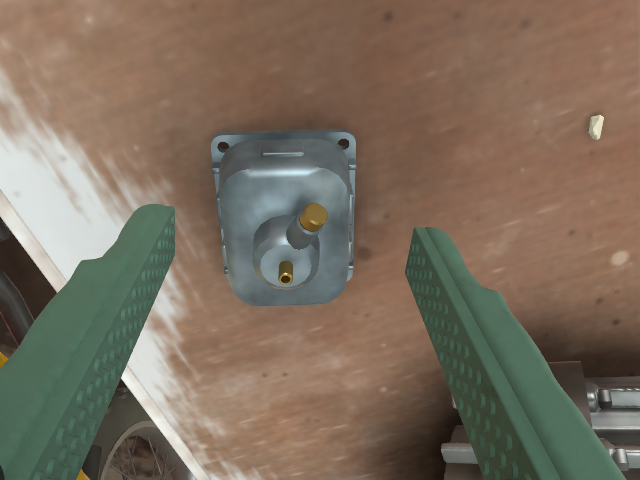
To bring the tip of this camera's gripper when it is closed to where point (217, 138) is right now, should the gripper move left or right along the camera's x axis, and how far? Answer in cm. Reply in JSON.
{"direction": "left", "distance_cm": 2.6}

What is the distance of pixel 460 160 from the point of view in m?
0.191

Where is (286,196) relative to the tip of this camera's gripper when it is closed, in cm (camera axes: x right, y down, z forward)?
(-0.2, -1.4, 0.0)

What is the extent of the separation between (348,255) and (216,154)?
0.057 metres

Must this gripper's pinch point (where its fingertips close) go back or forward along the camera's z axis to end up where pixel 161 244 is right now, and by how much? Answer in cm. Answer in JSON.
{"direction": "back", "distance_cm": 2.5}

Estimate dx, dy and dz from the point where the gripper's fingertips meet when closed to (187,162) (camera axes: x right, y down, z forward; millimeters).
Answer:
(-38, -27, 19)

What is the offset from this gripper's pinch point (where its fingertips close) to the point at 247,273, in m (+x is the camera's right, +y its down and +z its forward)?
(-0.017, 0.011, 0.014)

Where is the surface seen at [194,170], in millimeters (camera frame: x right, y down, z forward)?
(-44, -24, 189)

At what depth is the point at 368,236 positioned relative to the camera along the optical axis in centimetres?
20.6

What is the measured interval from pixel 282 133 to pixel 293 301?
5.8 centimetres

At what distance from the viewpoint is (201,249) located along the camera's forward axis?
20.6cm

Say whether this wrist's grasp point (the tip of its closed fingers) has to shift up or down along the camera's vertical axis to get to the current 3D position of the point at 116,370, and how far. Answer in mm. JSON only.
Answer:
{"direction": "down", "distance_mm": 26}

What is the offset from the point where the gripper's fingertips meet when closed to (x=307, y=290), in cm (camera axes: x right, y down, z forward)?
(0.4, 1.7, 1.9)

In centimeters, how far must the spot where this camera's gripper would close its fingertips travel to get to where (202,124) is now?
5.2

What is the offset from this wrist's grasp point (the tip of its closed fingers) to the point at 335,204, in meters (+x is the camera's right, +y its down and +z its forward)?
(0.013, -0.011, 0.002)

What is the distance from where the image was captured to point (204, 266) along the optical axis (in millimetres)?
210

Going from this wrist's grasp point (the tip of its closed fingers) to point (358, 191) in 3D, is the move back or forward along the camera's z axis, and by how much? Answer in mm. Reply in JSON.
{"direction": "forward", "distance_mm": 28}

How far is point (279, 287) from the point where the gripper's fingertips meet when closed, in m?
0.016

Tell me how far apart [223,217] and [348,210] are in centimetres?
4.1

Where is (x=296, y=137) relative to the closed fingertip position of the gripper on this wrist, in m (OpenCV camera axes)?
(0.000, -0.035, 0.013)
